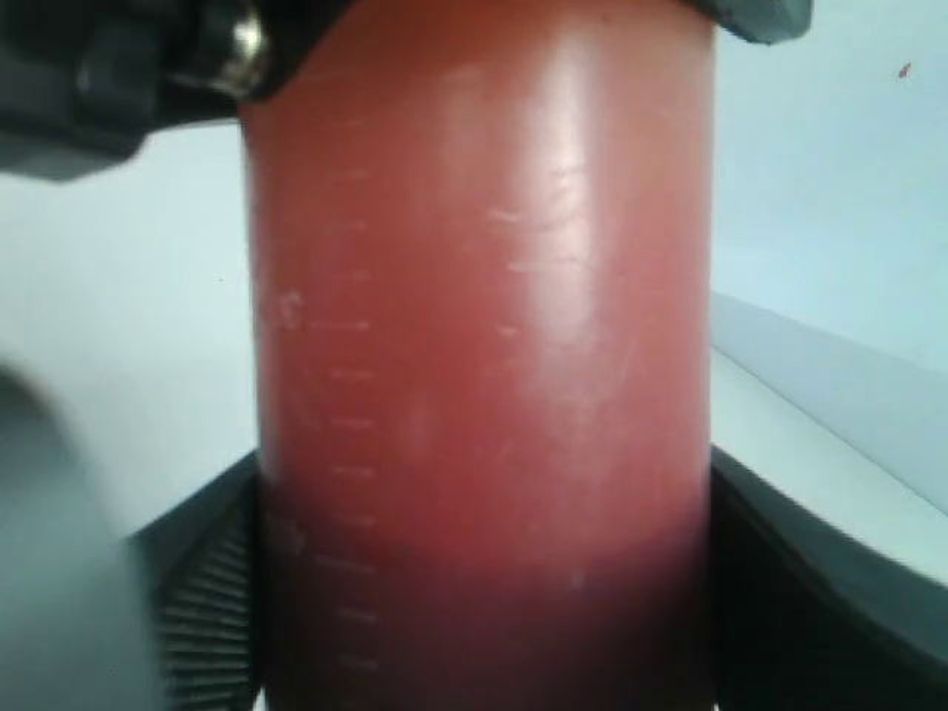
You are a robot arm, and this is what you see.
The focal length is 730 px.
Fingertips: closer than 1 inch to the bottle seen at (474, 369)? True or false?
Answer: False
